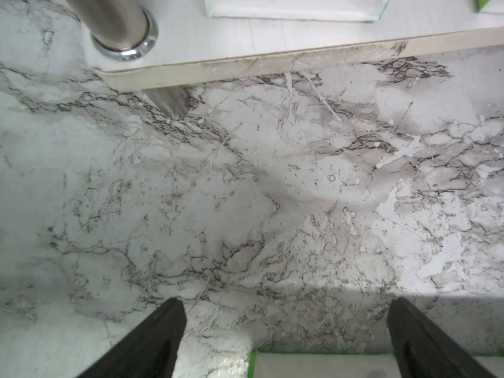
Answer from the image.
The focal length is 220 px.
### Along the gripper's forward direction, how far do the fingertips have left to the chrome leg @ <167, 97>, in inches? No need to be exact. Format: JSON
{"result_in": 4}

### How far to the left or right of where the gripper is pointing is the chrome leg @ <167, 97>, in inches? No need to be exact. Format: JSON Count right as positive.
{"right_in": -3}

